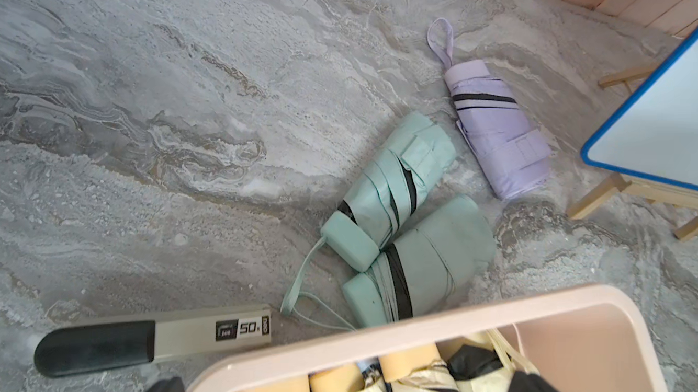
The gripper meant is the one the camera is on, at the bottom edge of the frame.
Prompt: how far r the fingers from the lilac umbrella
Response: 0.351 metres.

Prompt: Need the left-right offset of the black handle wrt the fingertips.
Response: 0.154 metres to the left.

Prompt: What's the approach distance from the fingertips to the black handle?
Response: 0.092 metres.

